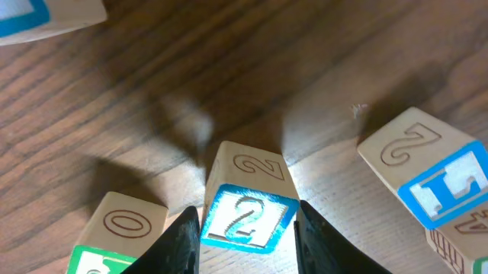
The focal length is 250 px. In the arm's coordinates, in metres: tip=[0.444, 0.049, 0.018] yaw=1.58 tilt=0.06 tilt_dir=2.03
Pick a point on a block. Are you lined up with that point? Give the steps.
Block: at (252, 195)
Going straight down, the gripper lands at: (241, 226)
Error right in the picture ≈ 0.003 m
Error up in the picture ≈ 0.017 m
Picture right, in the arm's axes = (cos(yaw), sin(yaw)) = (cos(1.58), sin(1.58)) = (-0.009, 1.000)
Picture up, in the arm's axes = (-sin(yaw), cos(yaw)) = (-1.000, -0.009)
Move = error right * picture right + error up * picture up = 0.003 * (-0.009, 1.000) + 0.017 * (-1.000, -0.009) = (-0.017, 0.003) m
Goal = tip + move = (0.444, 0.049) + (-0.017, 0.003) = (0.427, 0.052) m
Distance to move = sqrt((-0.017)^2 + 0.003^2) = 0.017 m
Lined up (within 0.02 m)? 0.017 < 0.02, so yes
